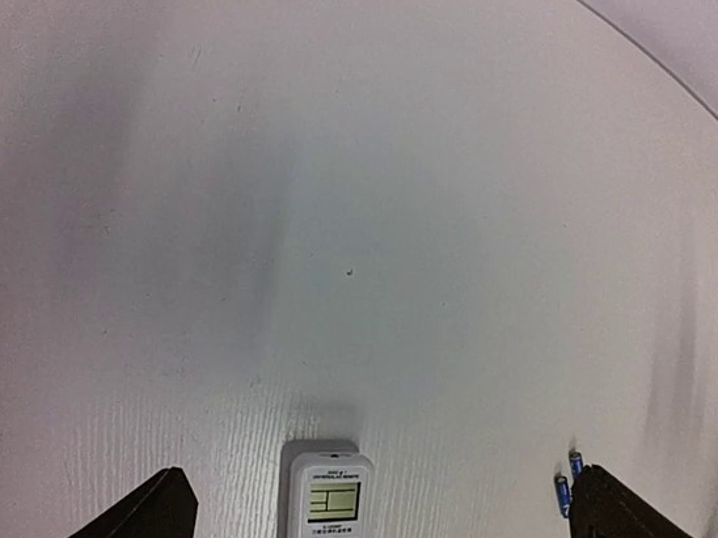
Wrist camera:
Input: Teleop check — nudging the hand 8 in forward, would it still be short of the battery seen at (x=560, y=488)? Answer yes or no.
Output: no
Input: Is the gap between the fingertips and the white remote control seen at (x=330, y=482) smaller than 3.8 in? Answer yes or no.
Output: no
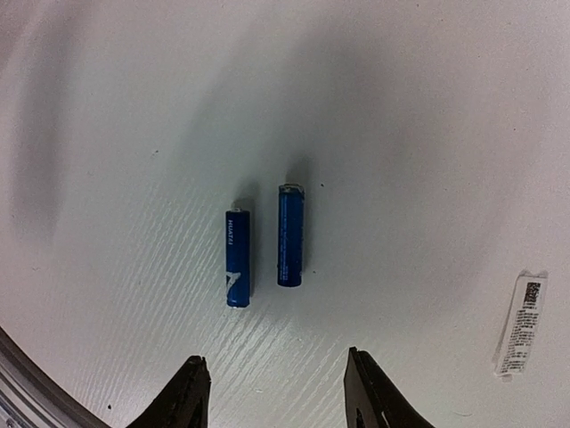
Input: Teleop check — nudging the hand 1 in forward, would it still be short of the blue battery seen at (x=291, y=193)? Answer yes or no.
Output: yes
